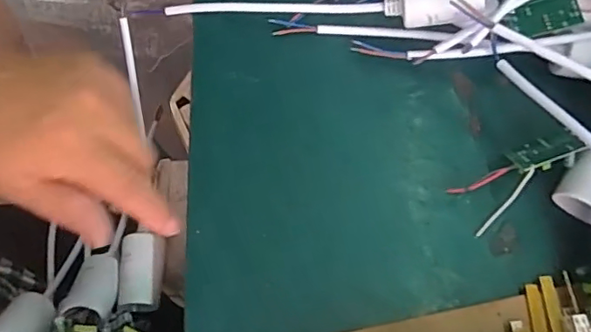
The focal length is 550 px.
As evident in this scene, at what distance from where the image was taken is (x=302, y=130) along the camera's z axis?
32.2 centimetres

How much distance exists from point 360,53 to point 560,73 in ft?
0.39

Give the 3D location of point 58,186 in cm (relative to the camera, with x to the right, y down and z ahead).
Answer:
(-11.6, 1.0, 25.9)

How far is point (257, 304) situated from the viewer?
0.28 metres

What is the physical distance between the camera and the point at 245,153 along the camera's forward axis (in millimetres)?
311

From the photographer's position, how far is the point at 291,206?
0.998ft

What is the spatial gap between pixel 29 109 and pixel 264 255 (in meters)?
0.14

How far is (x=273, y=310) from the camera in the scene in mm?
283

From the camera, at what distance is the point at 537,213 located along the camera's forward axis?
0.32 meters

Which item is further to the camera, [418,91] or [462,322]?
[418,91]

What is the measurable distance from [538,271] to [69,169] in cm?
24.8

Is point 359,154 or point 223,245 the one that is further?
point 359,154

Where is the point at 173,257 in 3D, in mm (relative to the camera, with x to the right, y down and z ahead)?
(-78, 58, 345)

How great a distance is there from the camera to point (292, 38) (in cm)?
34.0

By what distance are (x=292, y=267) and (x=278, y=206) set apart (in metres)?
0.03

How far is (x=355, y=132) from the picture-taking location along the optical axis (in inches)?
12.81

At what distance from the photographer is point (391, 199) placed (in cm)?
31.5

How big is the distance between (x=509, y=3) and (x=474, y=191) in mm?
105

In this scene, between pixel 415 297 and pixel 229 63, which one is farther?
pixel 229 63

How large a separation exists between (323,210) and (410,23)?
12.2 centimetres

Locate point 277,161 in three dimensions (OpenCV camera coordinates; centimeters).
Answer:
(-1.2, -0.3, 31.2)
